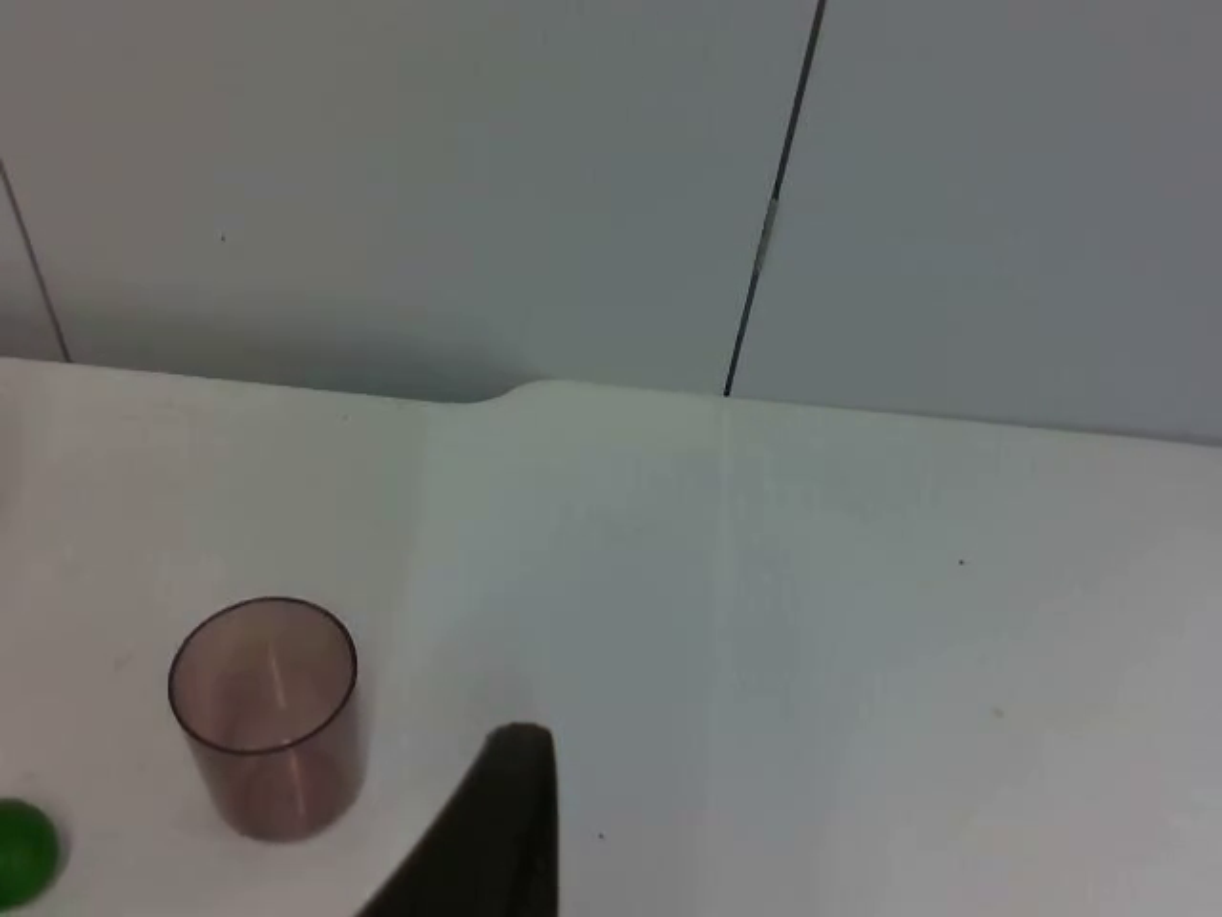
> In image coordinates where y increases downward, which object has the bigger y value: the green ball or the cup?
the green ball
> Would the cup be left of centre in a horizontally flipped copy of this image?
no
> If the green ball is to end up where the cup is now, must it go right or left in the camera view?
right
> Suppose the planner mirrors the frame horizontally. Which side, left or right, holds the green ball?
right
